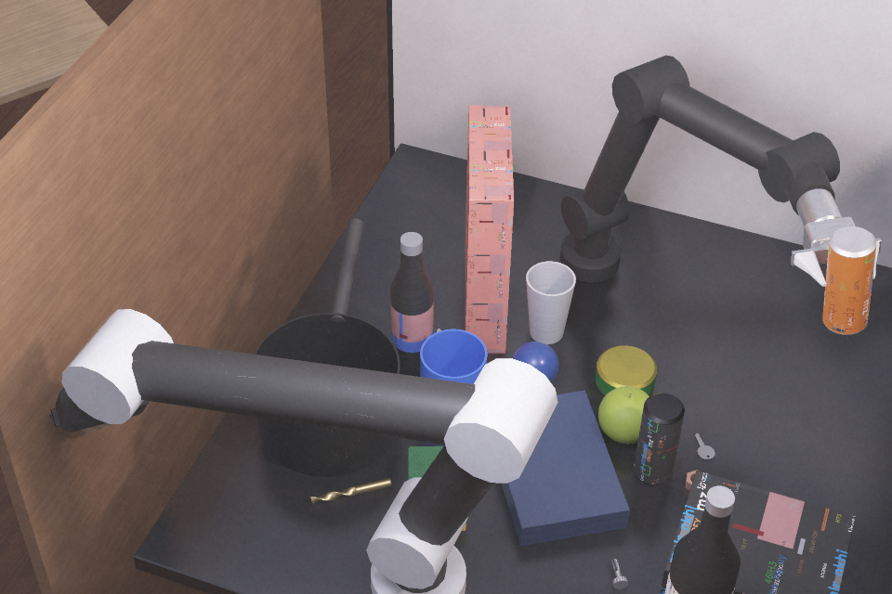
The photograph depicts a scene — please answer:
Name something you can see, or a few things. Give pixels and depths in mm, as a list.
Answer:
- cup (549, 300): 2101 mm
- bottle (411, 303): 2040 mm

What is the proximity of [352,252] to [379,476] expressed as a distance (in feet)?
1.079

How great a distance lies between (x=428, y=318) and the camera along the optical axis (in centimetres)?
207.8

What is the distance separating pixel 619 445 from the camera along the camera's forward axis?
2.046 meters

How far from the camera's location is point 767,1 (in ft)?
6.785

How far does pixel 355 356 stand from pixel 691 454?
1.600 ft

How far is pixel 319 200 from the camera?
2.624 m

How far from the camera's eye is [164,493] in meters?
2.320

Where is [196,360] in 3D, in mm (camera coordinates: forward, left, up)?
(1659, 278, -71)

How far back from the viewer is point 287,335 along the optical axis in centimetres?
205.9

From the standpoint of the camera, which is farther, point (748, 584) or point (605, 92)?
point (605, 92)

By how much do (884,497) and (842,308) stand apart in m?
0.363

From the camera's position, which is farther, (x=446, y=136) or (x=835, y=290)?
(x=446, y=136)

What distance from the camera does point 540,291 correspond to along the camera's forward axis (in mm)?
2172

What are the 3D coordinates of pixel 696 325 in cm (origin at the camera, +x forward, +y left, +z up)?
(220.9, -37.2, -4.2)

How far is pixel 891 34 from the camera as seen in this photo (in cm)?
203.3

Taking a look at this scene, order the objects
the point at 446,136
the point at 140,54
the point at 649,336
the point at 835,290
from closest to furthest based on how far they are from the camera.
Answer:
1. the point at 835,290
2. the point at 140,54
3. the point at 649,336
4. the point at 446,136

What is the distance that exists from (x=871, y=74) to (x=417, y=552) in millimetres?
943
